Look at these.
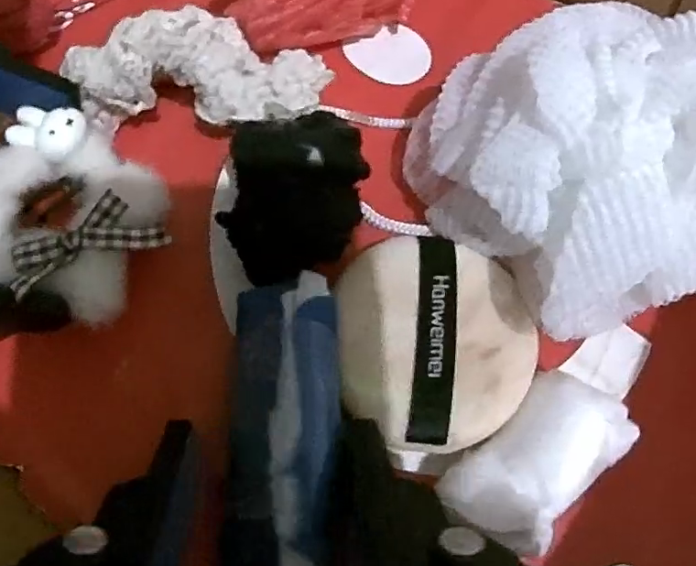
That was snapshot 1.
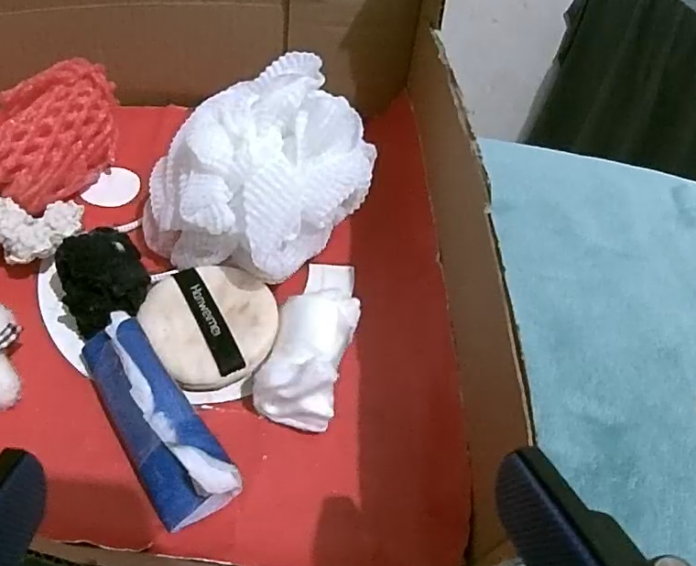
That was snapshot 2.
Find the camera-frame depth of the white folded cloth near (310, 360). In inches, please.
The white folded cloth near (310, 360) sits about 7.3 inches away.
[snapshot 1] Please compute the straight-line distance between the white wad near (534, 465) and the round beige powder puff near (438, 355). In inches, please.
Looks like 1.3 inches.
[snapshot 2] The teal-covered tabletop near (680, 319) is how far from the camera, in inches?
Close to 10.2 inches.
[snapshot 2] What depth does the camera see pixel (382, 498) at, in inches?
Looks like 6.8 inches.
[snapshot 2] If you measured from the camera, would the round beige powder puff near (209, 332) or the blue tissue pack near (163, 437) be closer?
Pretty sure it's the blue tissue pack.
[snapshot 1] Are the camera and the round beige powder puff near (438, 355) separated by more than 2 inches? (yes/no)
yes
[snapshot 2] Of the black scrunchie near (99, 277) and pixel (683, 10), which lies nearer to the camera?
The black scrunchie near (99, 277), by the look of it.
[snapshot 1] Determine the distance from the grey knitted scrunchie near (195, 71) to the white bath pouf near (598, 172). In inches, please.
Roughly 4.0 inches.
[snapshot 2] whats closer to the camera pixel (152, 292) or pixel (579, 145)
The nearer one is pixel (152, 292).
